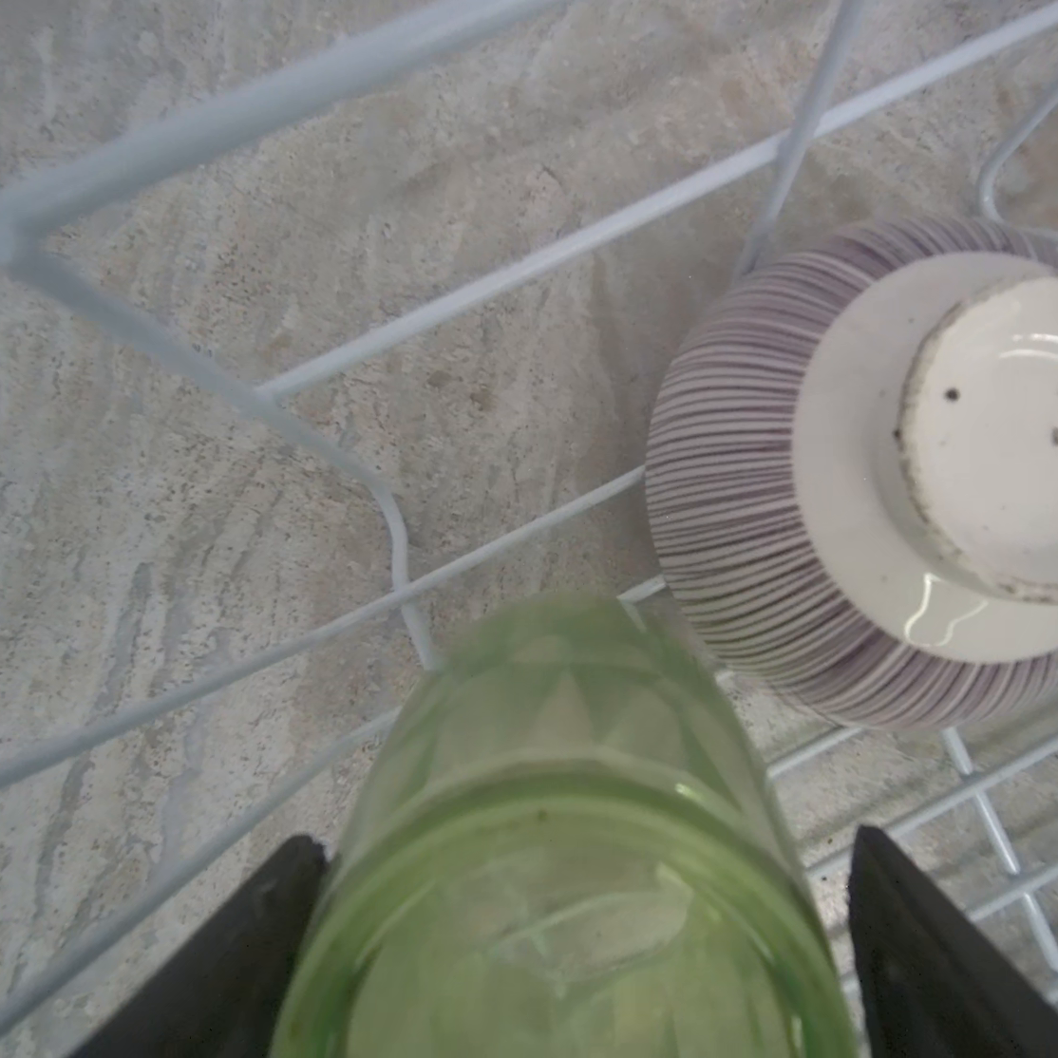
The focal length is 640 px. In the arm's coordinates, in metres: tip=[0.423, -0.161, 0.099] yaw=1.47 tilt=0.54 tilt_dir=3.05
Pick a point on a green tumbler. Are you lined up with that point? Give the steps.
Green tumbler: pixel (567, 901)
Going straight down, the gripper lands at: (570, 872)
Offset right in the image ≈ 0.000 m
Offset up in the image ≈ 0.010 m (measured parallel to the ground, though from here the point appears below the landing spot)
Image right, in the arm's axes = (cos(yaw), sin(yaw)) = (cos(1.47), sin(1.47)) = (0.101, 0.995)
Image up, in the arm's axes = (-sin(yaw), cos(yaw)) = (-0.995, 0.101)
Move = offset right × image right + offset up × image up = 0.000 × (0.101, 0.995) + 0.010 × (-0.995, 0.101) = (-0.010, 0.001) m
Goal = tip + move = (0.423, -0.161) + (-0.010, 0.001) = (0.413, -0.160) m
Length of the move = √((-0.010)² + 0.001²) = 0.010 m
Lined up (within 0.02 m)? 0.010 < 0.02, so yes
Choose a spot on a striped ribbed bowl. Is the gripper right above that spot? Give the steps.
Striped ribbed bowl: pixel (764, 604)
Going straight down, the gripper lands at: (570, 872)
Offset right in the image ≈ 0.039 m
Offset up in the image ≈ 0.035 m
Image right, in the arm's axes = (cos(yaw), sin(yaw)) = (cos(1.47), sin(1.47)) = (0.101, 0.995)
Image up, in the arm's axes = (-sin(yaw), cos(yaw)) = (-0.995, 0.101)
Move = offset right × image right + offset up × image up = 0.039 × (0.101, 0.995) + 0.035 × (-0.995, 0.101) = (-0.031, 0.042) m
Goal = tip + move = (0.423, -0.161) + (-0.031, 0.042) = (0.392, -0.119) m
Length of the move = √((-0.031)² + 0.042²) = 0.052 m
Lined up (within 0.02 m)? 0.052 ≥ 0.02, so no
